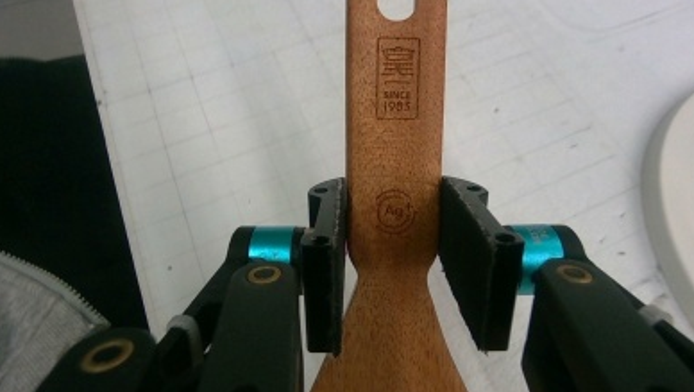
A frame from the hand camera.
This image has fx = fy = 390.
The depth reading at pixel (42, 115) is 30.8 cm.
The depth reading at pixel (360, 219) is 10.0 cm.
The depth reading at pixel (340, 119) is 20.6 cm.
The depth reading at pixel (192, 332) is 6.4 cm.
